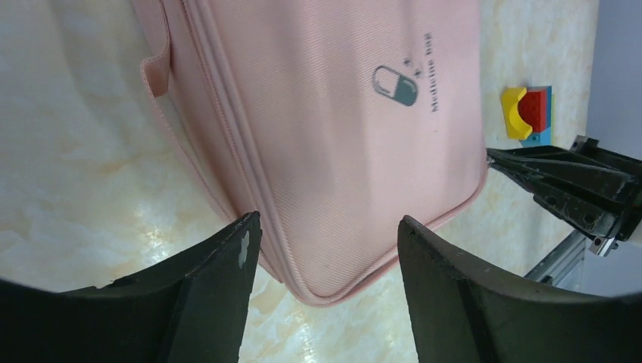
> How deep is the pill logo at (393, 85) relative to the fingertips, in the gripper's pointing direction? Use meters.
Roughly 0.096 meters ahead of the tips.
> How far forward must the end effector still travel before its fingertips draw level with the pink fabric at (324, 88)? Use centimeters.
Close to 7.0 centimeters.
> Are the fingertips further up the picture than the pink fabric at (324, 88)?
No.
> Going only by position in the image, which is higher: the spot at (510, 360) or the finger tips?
The finger tips are higher in the image.
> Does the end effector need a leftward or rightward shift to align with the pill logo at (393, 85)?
Confirmed: right.
